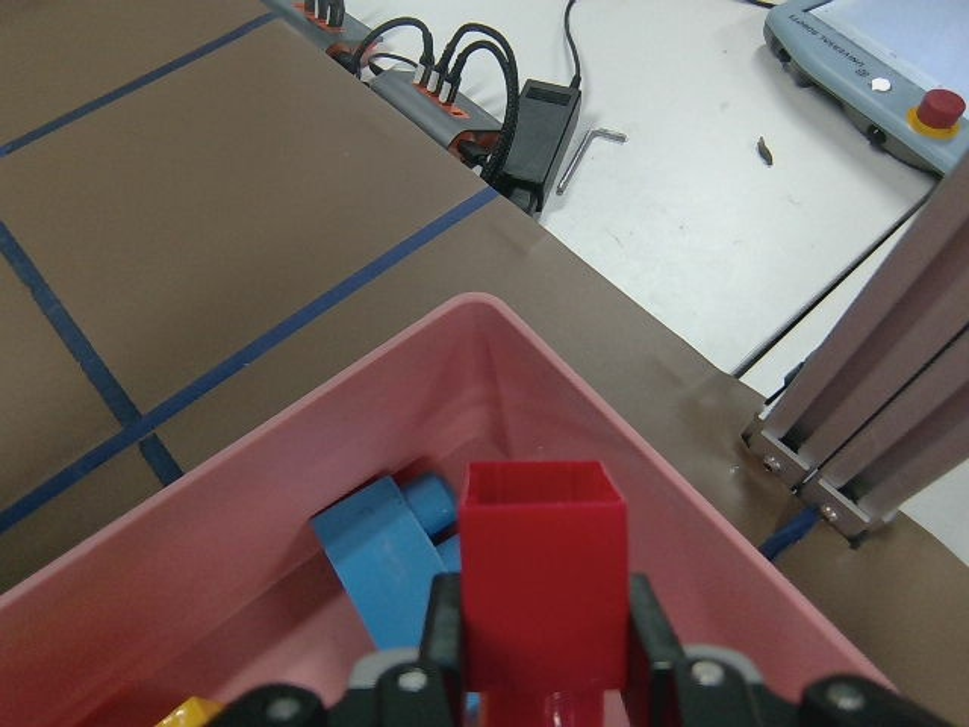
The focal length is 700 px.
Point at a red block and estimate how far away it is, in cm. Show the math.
Pixel: (542, 523)
Endpoints: (541, 463), (548, 696)
Size in pixels = sqrt((548 - 541)^2 + (696 - 463)^2) = 233 px
Real size: about 4.9 cm
Distance = focal length * real size / size in pixels = 700 * 4.9 / 233 = 14.7 cm
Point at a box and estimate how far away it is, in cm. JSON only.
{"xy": [206, 594], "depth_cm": 27.9}
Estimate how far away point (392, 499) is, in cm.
29.2
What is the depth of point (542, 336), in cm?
37.6
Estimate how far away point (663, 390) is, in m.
0.36
